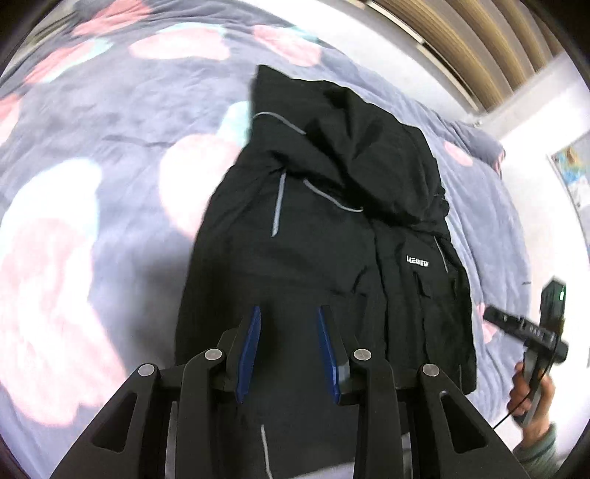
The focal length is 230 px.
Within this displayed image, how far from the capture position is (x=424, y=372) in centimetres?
6.1

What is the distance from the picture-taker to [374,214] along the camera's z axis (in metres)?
0.319

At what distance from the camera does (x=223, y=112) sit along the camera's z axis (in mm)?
283

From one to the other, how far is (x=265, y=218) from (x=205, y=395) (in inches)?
7.89

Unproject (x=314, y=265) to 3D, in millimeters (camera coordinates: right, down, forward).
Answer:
(28, 15, 243)

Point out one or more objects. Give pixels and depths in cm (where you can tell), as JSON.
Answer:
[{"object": "lavender duvet", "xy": [110, 122]}, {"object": "black jacket", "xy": [332, 240], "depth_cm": 26.8}]

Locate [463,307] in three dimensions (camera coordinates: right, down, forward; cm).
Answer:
(36.5, 12.0, 35.9)

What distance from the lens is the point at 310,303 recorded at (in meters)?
0.234

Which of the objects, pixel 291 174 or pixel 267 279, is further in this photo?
pixel 291 174

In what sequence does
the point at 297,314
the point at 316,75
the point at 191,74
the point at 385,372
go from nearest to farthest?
the point at 385,372
the point at 297,314
the point at 191,74
the point at 316,75

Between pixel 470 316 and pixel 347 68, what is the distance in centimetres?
75.1

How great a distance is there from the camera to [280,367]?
0.642 feet

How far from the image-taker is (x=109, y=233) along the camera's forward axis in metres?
0.173

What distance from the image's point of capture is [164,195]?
8.32 inches

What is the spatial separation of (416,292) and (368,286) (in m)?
0.107

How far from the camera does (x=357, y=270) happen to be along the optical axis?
10.54 inches

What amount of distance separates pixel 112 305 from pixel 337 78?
0.717 metres

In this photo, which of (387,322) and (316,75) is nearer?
(387,322)
